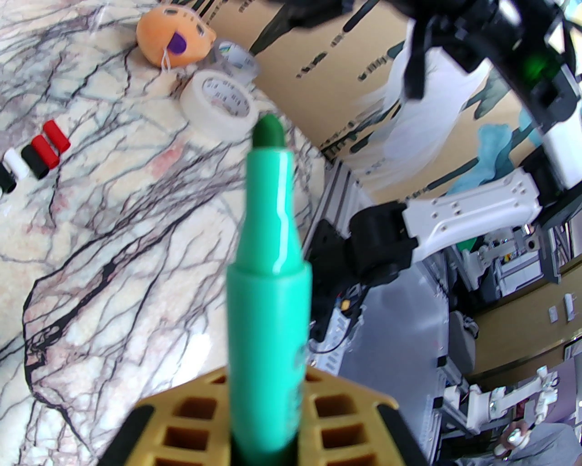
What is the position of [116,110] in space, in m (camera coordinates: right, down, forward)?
(-0.179, -0.136, 0.315)

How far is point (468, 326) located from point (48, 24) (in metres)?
3.27

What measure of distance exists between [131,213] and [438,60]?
57.4 cm

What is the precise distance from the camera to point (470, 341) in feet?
7.15

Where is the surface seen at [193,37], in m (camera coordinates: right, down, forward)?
(-0.097, -0.253, 0.345)

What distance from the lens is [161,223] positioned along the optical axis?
299mm

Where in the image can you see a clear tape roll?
(236, 59)

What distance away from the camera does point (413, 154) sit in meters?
0.58

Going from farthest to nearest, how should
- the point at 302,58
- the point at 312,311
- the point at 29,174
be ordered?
the point at 302,58 → the point at 312,311 → the point at 29,174

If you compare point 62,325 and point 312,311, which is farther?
point 312,311

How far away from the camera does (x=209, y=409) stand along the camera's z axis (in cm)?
6.5

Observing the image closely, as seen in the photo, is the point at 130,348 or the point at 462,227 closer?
the point at 130,348

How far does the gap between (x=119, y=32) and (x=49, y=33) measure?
126 mm

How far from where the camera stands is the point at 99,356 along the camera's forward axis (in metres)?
0.20

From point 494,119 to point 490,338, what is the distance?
2.91 m

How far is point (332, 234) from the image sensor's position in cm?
47.4

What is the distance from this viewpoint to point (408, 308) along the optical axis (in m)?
0.58

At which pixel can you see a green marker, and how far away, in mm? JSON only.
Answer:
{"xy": [270, 273], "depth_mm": 45}

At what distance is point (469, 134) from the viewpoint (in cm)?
49.7

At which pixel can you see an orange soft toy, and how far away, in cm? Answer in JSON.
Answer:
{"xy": [175, 38], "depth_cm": 32.9}

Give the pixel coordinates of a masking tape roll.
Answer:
[223,104]
